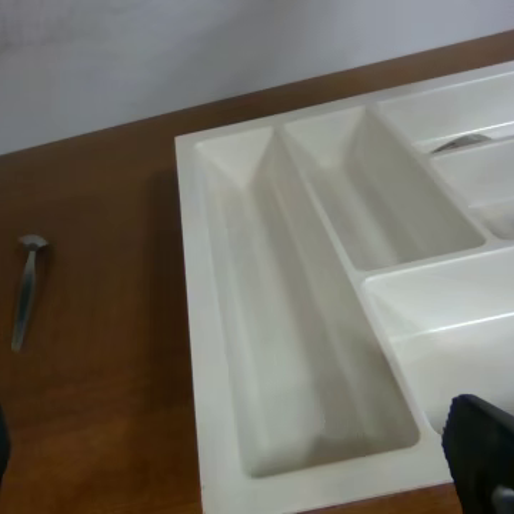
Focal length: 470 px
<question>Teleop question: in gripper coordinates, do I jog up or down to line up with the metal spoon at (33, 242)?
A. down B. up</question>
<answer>A.</answer>
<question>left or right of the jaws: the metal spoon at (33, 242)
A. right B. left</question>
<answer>B.</answer>
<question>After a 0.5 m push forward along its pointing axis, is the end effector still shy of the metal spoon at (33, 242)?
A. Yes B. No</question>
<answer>B.</answer>
